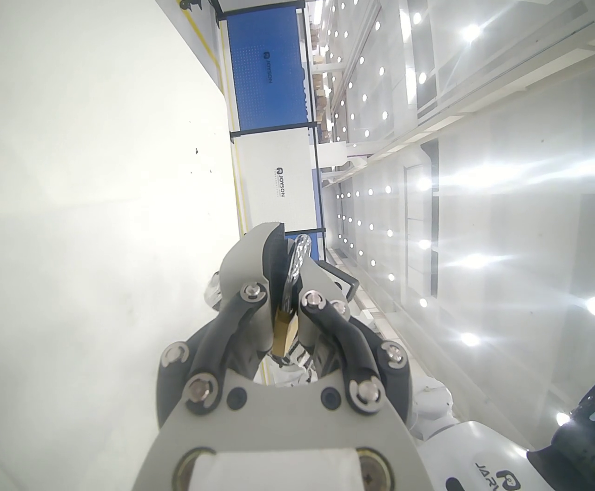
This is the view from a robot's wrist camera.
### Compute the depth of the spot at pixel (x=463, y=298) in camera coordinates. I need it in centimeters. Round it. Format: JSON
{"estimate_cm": 422}

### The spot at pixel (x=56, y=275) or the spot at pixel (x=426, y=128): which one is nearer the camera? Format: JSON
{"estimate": "spot at pixel (x=56, y=275)"}

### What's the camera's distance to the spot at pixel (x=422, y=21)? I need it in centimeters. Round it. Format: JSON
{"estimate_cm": 369}

